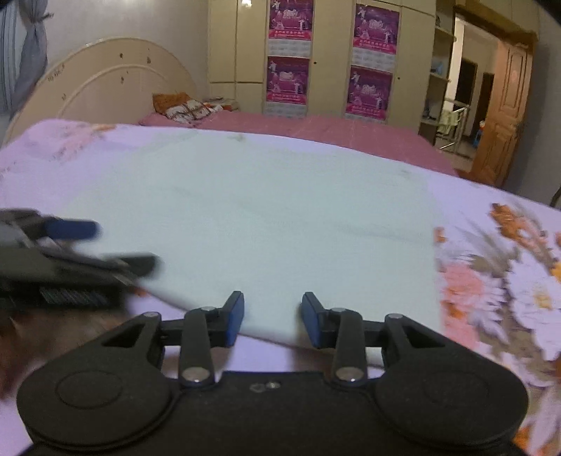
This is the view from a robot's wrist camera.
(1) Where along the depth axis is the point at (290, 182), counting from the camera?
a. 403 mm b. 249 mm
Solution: b
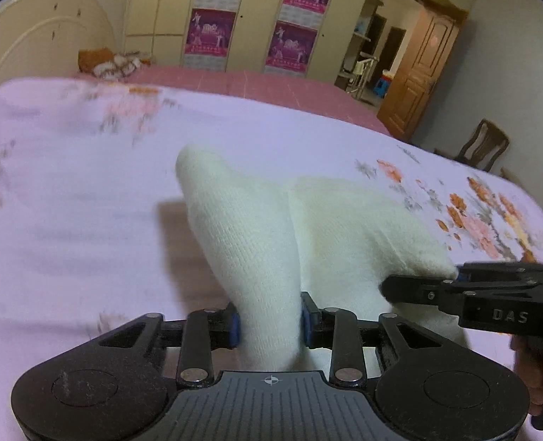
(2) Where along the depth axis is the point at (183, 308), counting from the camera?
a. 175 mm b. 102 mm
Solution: a
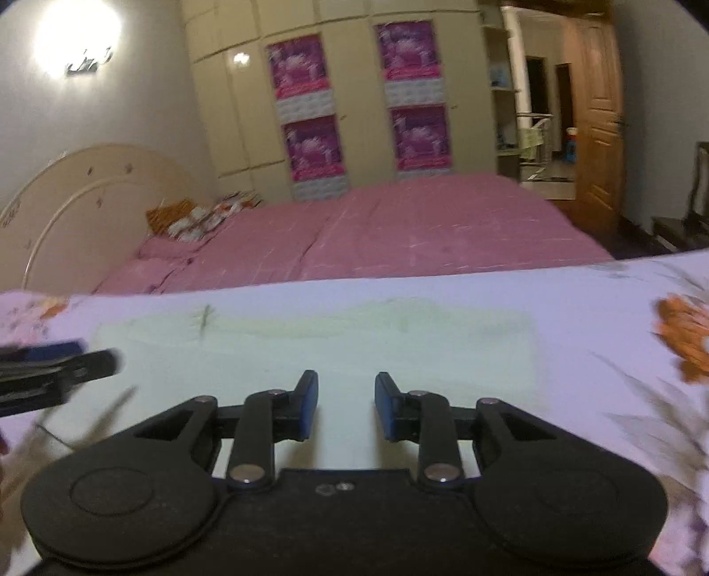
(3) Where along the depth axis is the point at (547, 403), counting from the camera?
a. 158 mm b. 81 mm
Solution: a
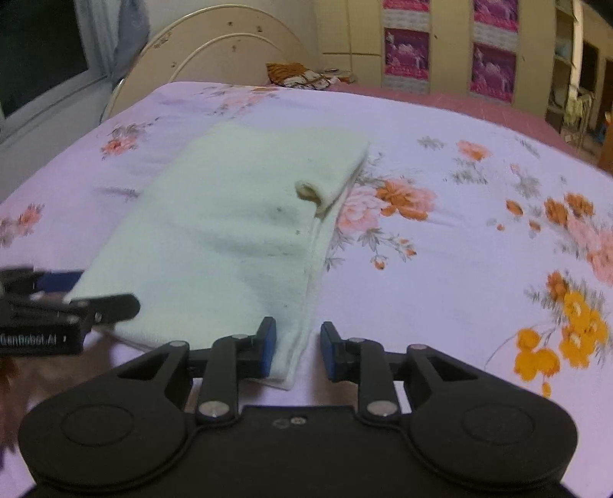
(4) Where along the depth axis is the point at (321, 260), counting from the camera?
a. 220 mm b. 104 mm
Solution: a
